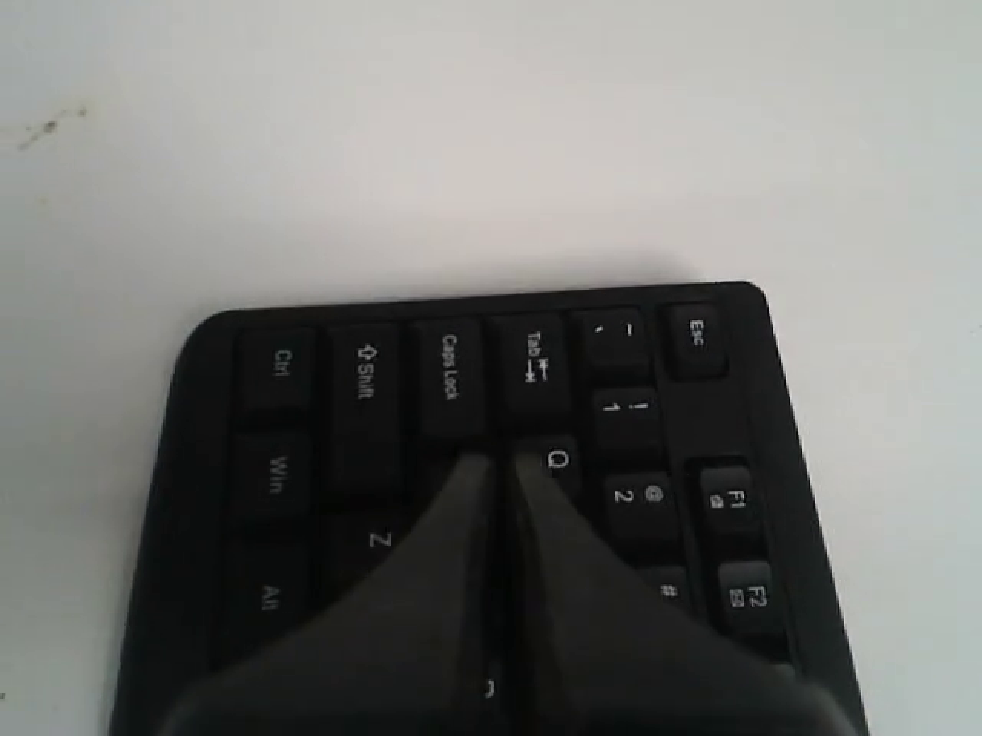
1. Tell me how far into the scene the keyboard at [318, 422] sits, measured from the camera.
I'd estimate 6.5 inches.
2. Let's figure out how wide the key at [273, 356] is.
Approximately 0.7 inches.
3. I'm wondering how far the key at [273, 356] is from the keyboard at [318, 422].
approx 0.7 inches
